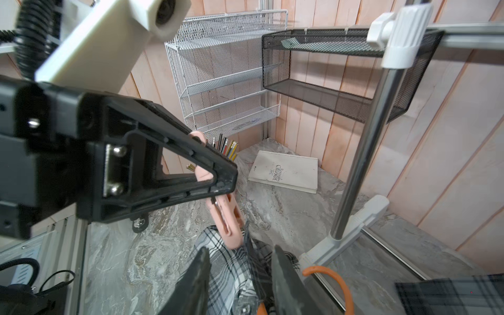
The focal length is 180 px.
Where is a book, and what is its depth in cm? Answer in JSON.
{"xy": [285, 170], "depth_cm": 61.0}
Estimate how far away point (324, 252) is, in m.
0.360
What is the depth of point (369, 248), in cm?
39.8
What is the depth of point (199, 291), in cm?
7.2
